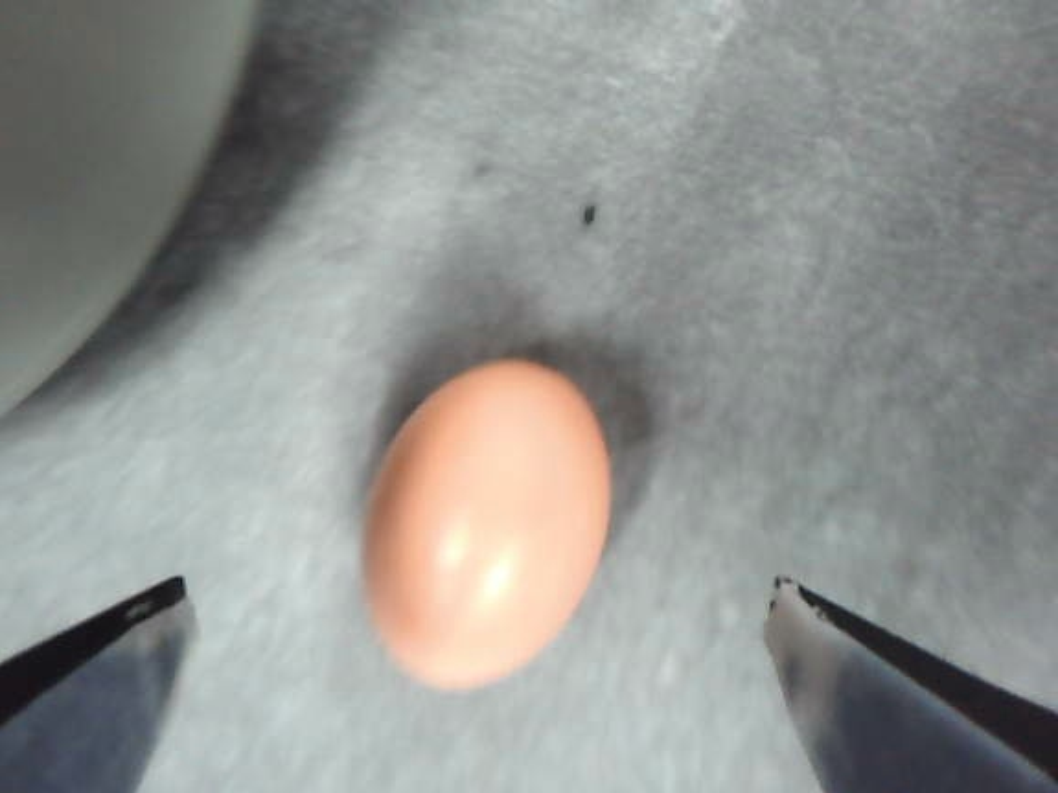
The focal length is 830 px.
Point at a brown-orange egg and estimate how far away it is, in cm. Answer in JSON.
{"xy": [488, 521], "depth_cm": 13.9}
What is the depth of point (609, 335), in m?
0.17
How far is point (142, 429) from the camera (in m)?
0.18
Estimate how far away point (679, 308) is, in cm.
16.9
